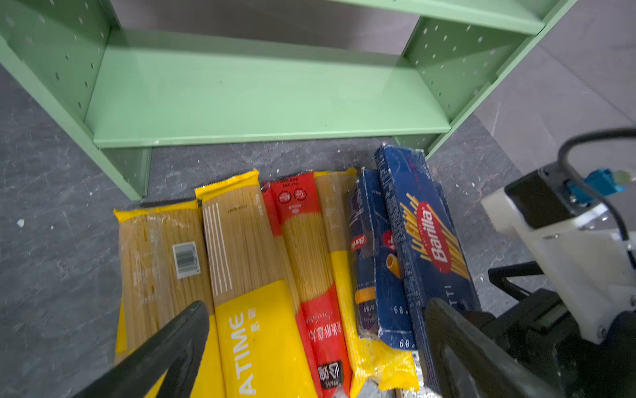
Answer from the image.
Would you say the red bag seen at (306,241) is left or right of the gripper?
left
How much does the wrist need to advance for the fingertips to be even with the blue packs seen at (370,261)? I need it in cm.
approx. 14.6 centimetres
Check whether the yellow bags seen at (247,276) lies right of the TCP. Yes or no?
no
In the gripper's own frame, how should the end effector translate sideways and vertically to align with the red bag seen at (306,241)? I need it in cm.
left: 1.5 centimetres, down: 11.5 centimetres
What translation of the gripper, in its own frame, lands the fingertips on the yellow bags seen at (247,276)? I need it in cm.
left: 8.2 centimetres, down: 11.3 centimetres, forward: 12.9 centimetres
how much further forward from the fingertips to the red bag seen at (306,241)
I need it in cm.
approx. 19.2 centimetres
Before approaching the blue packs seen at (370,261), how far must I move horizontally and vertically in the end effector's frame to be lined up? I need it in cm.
right: 6.6 centimetres, down: 10.9 centimetres
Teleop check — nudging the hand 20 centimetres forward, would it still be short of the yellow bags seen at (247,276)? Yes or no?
no
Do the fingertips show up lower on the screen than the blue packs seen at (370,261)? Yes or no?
yes
